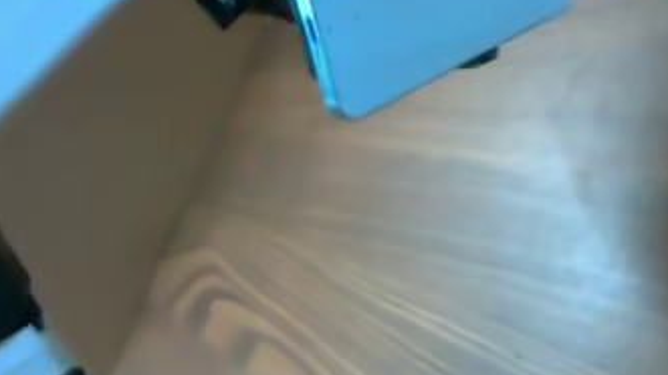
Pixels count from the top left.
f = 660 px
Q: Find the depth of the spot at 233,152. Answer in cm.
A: 94.7 centimetres.
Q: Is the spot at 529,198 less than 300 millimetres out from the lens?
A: Nope
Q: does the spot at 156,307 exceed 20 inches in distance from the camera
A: Yep
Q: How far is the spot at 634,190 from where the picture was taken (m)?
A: About 0.435 metres from the camera.
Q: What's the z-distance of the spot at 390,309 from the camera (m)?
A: Roughly 0.584 metres from the viewpoint.
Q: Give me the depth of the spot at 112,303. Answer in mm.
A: Around 947 millimetres.
